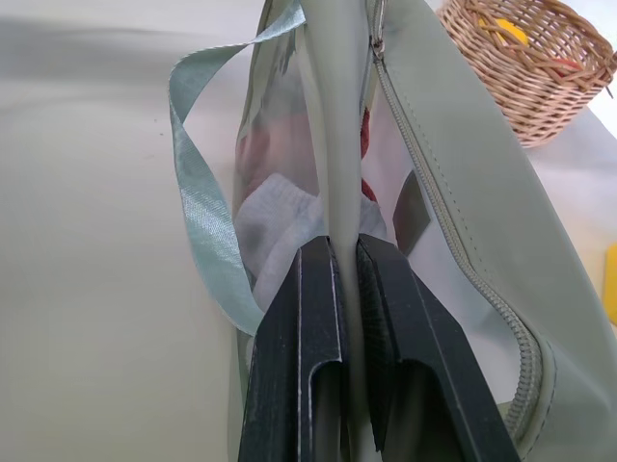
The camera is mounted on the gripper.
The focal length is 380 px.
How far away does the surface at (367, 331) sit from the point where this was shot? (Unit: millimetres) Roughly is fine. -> 70mm.
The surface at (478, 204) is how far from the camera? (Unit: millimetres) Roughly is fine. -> 101mm.
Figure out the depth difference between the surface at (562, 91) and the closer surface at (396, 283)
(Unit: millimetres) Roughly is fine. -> 308mm.
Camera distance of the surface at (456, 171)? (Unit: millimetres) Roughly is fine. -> 105mm.
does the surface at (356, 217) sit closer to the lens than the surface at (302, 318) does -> No.
